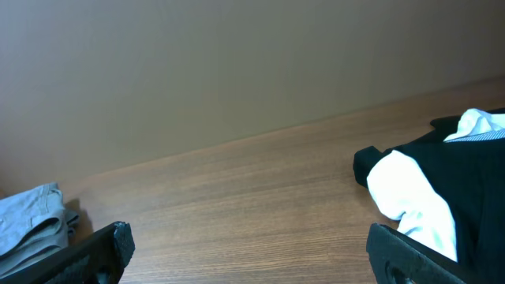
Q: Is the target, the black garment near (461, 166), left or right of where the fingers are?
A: right
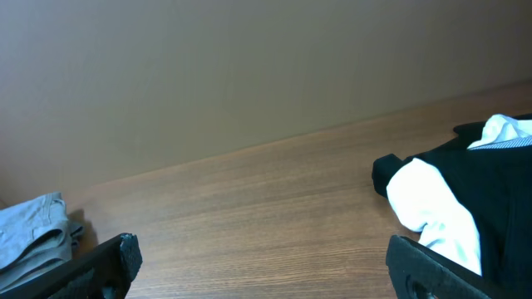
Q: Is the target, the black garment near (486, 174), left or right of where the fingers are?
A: right
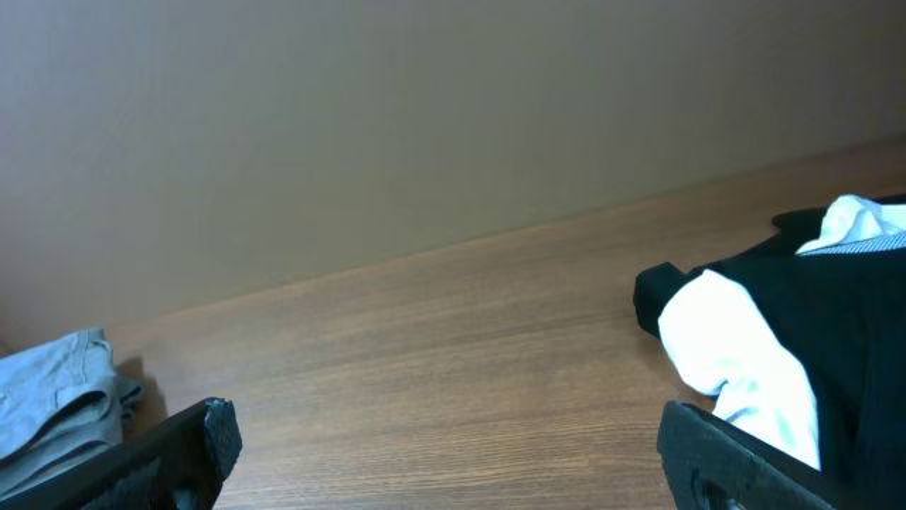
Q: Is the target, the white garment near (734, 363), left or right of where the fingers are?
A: right
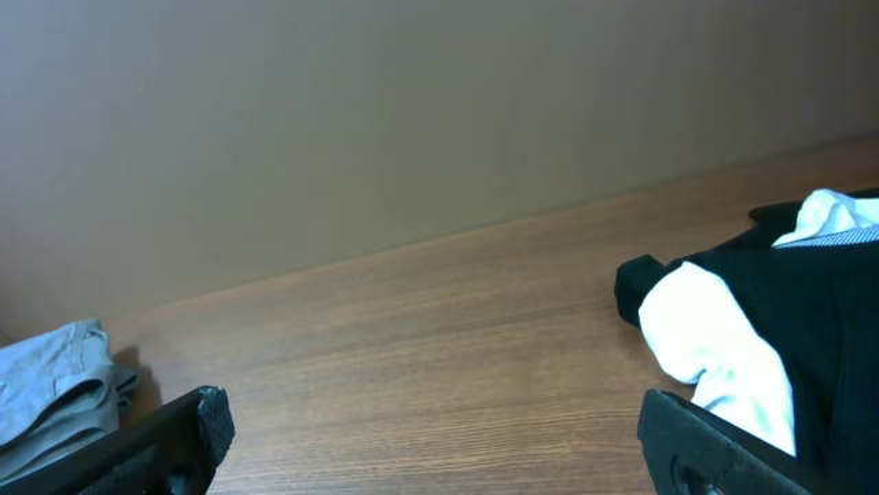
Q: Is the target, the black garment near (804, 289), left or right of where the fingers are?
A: right
